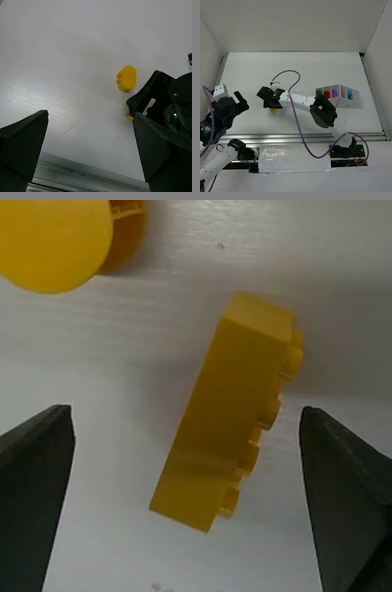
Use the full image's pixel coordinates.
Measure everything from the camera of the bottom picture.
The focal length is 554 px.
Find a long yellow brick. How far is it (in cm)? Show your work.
Location: (226, 415)
Edge pixels: (187, 526), (275, 303)
Size in the image = √((275 - 187)² + (526 - 303)²) = 240 px
Actual size ≈ 6.9 cm
Distance from the camera = focal length · actual size / size in the image = 554 · 6.9 / 240 = 15.9 cm
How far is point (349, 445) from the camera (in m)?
0.114
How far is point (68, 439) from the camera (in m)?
0.148
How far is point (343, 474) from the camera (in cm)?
10.3
